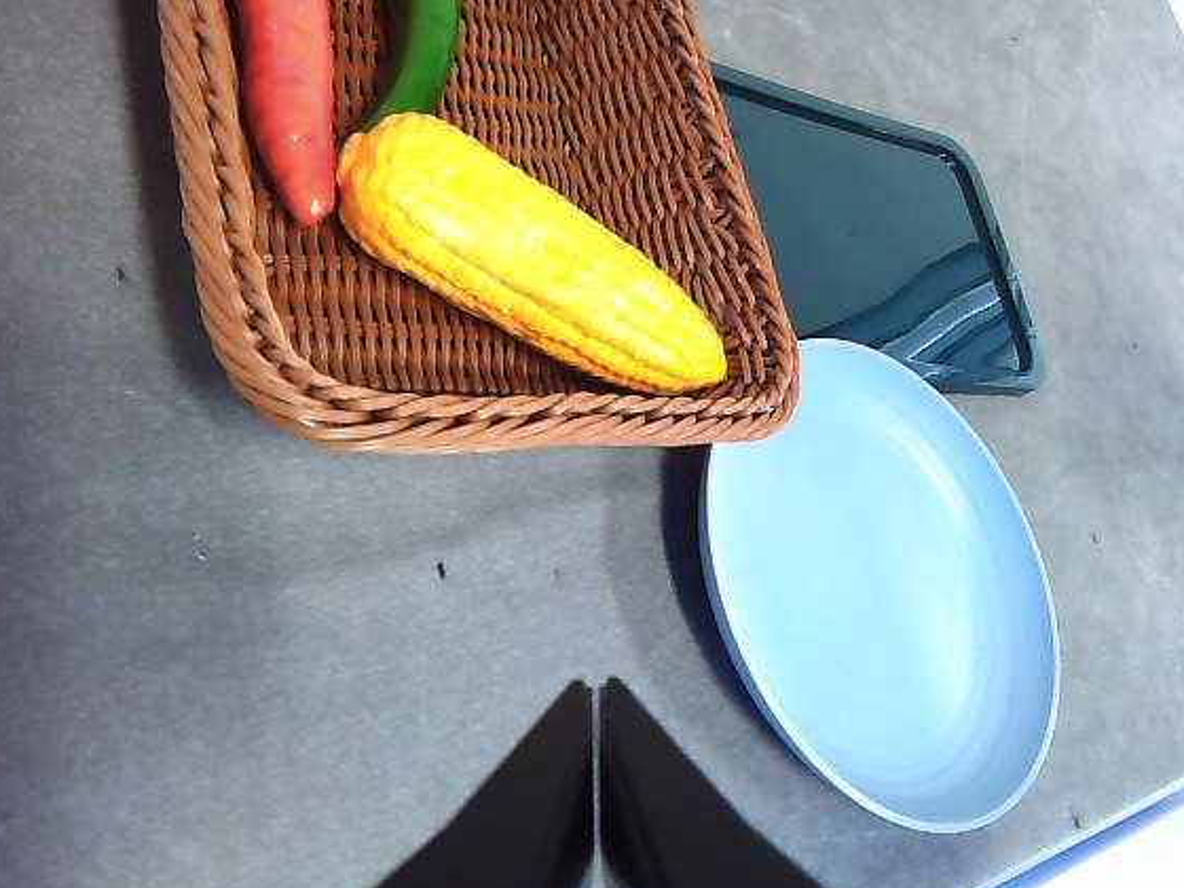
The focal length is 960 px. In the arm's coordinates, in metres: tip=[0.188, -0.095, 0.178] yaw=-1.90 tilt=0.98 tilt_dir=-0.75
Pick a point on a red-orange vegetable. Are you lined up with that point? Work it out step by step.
Red-orange vegetable: at (286, 72)
Where the gripper would land if lowered vertically: (267, 860)
Error right in the picture ~ -0.042 m
Error up in the picture ~ 0.211 m
Picture right, in the arm's axes = (cos(yaw), sin(yaw)) = (cos(-1.90), sin(-1.90)) = (-0.323, -0.946)
Picture up, in the arm's axes = (-sin(yaw), cos(yaw)) = (0.946, -0.323)
Move = error right * picture right + error up * picture up = -0.042 * (-0.323, -0.946) + 0.211 * (0.946, -0.323) = (0.213, -0.028) m
Target = tip + move = (0.188, -0.095) + (0.213, -0.028) = (0.401, -0.123) m
Length of the move = sqrt(0.213**2 + (-0.028)**2) = 0.215 m
Lined up (within 0.02 m)? 0.215 >= 0.02, so no
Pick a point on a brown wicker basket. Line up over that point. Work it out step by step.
Brown wicker basket: at (286, 356)
Where the gripper would land if lowered vertically: (267, 860)
Error right in the picture ~ -0.029 m
Error up in the picture ~ 0.104 m
Picture right, in the arm's axes = (cos(yaw), sin(yaw)) = (cos(-1.90), sin(-1.90)) = (-0.323, -0.946)
Picture up, in the arm's axes = (-sin(yaw), cos(yaw)) = (0.946, -0.323)
Move = error right * picture right + error up * picture up = -0.029 * (-0.323, -0.946) + 0.104 * (0.946, -0.323) = (0.108, -0.006) m
Target = tip + move = (0.188, -0.095) + (0.108, -0.006) = (0.296, -0.101) m
Length of the move = sqrt(0.108**2 + (-0.006)**2) = 0.108 m
Lined up before moving (within 0.02 m)? 0.108 >= 0.02, so no
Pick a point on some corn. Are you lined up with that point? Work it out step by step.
Corn: at (529, 252)
Where the gripper would land if lowered vertically: (267, 860)
Error right in the picture ~ 0.034 m
Error up in the picture ~ 0.168 m
Picture right, in the arm's axes = (cos(yaw), sin(yaw)) = (cos(-1.90), sin(-1.90)) = (-0.323, -0.946)
Picture up, in the arm's axes = (-sin(yaw), cos(yaw)) = (0.946, -0.323)
Move = error right * picture right + error up * picture up = 0.034 * (-0.323, -0.946) + 0.168 * (0.946, -0.323) = (0.148, -0.086) m
Target = tip + move = (0.188, -0.095) + (0.148, -0.086) = (0.336, -0.181) m
Length of the move = sqrt(0.148**2 + (-0.086)**2) = 0.171 m
Lined up (within 0.02 m)? 0.171 >= 0.02, so no
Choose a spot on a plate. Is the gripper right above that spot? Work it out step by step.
Plate: at (880, 582)
Where the gripper would land if lowered vertically: (267, 860)
Error right in the picture ~ 0.239 m
Error up in the picture ~ 0.126 m
Picture right, in the arm's axes = (cos(yaw), sin(yaw)) = (cos(-1.90), sin(-1.90)) = (-0.323, -0.946)
Picture up, in the arm's axes = (-sin(yaw), cos(yaw)) = (0.946, -0.323)
Move = error right * picture right + error up * picture up = 0.239 * (-0.323, -0.946) + 0.126 * (0.946, -0.323) = (0.042, -0.267) m
Target = tip + move = (0.188, -0.095) + (0.042, -0.267) = (0.230, -0.362) m
Length of the move = sqrt(0.042**2 + (-0.267)**2) = 0.270 m
Lined up (within 0.02 m)? 0.270 >= 0.02, so no
